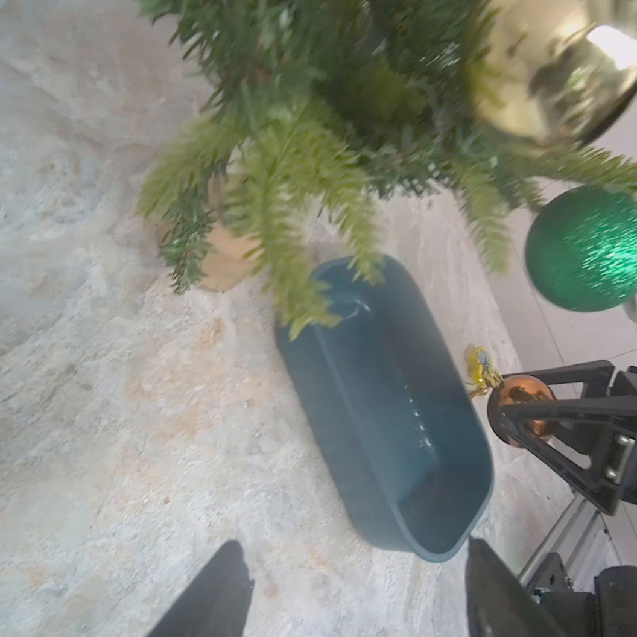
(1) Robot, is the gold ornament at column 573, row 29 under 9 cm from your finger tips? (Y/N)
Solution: N
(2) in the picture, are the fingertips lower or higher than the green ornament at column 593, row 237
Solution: lower
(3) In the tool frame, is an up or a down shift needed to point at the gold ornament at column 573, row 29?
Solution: up
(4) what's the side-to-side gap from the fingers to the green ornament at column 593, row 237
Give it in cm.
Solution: right 10.4 cm
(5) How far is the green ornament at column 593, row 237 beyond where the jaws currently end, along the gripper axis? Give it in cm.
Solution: 11.2 cm
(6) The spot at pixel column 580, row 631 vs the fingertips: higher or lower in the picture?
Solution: lower
